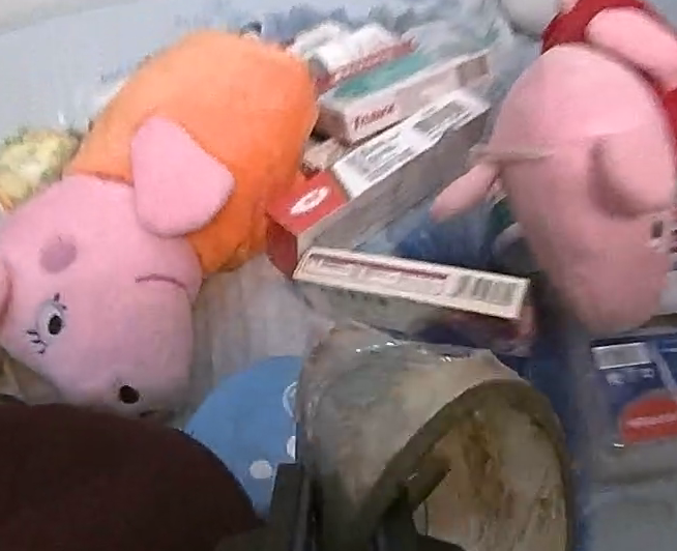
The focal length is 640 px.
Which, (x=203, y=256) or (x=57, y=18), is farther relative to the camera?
(x=57, y=18)

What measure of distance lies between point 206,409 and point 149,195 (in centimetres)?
8.5

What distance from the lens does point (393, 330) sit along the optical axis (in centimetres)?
26.3

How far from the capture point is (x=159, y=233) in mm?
239

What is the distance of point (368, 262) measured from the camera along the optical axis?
10.30 inches

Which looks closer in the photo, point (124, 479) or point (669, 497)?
point (124, 479)

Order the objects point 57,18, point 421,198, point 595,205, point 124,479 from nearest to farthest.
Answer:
1. point 124,479
2. point 595,205
3. point 421,198
4. point 57,18

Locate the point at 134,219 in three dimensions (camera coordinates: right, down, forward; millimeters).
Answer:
(-79, -23, 239)

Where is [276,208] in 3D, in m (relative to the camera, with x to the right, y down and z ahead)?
(-0.027, -0.029, 0.278)

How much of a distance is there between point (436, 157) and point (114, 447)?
206 millimetres

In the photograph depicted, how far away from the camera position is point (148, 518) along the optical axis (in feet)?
0.564

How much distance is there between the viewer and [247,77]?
269mm

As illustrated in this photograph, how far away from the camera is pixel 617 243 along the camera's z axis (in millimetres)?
219

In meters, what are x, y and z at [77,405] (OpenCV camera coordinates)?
(-0.090, 0.044, 0.204)

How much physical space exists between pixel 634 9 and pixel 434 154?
0.436 ft

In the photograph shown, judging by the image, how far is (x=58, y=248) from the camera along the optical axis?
233 mm

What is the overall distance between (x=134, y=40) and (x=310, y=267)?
27.9 centimetres

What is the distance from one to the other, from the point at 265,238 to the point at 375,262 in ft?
0.193

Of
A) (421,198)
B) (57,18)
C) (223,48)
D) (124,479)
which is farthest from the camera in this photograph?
(57,18)

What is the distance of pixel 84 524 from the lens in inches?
6.52

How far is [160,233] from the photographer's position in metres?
0.239

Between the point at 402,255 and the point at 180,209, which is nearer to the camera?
the point at 180,209

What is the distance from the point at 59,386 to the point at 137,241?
0.207ft
